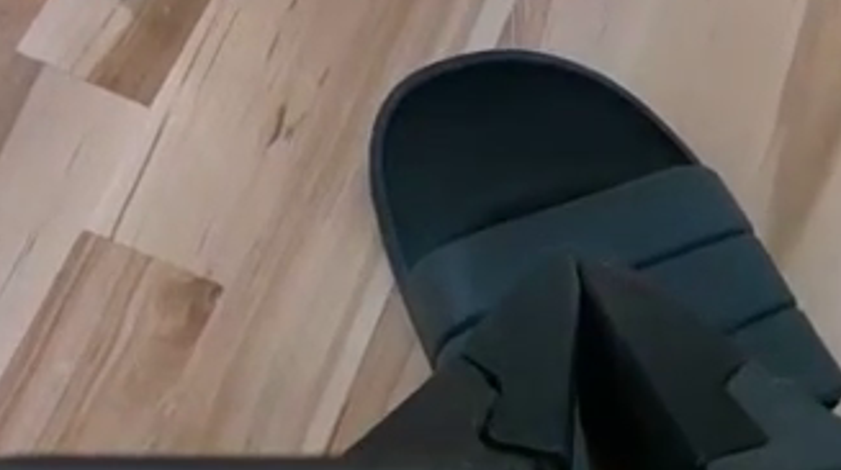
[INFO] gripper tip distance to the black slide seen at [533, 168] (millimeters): 117
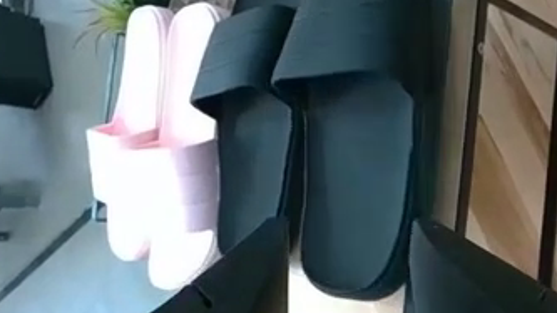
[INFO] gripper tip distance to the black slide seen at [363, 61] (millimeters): 187
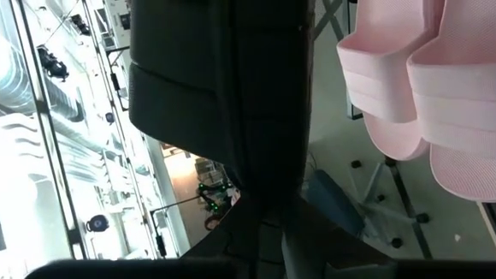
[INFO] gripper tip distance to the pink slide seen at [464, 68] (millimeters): 153
